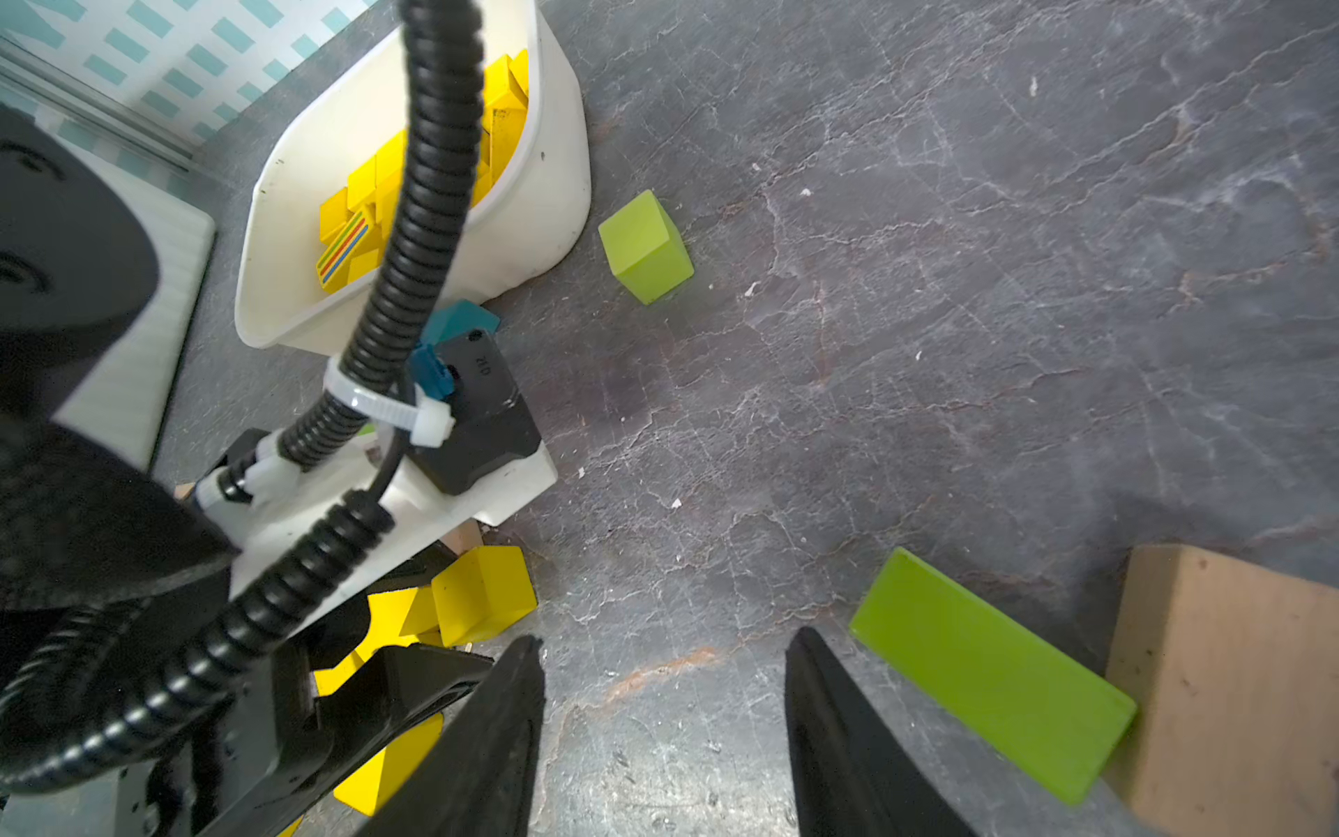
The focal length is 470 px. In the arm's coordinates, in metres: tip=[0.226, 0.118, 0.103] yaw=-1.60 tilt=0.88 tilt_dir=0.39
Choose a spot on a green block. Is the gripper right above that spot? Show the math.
Green block: pixel (644, 245)
Spot straight below the gripper: (774, 626)
Error right in the picture ≈ -0.038 m
Error up in the picture ≈ 0.146 m
Picture right, in the arm's axes = (cos(yaw), sin(yaw)) = (cos(-1.60), sin(-1.60)) = (-0.029, -1.000)
Picture up, in the arm's axes = (-sin(yaw), cos(yaw)) = (1.000, -0.029)
Move = error right × picture right + error up × picture up = -0.038 × (-0.029, -1.000) + 0.146 × (1.000, -0.029) = (0.147, 0.034) m
New position = tip + move = (0.226, 0.118) + (0.147, 0.034) = (0.373, 0.152) m
Distance to move = √(0.147² + 0.034²) = 0.151 m
Lined up (within 0.02 m)? 0.151 ≥ 0.02, so no
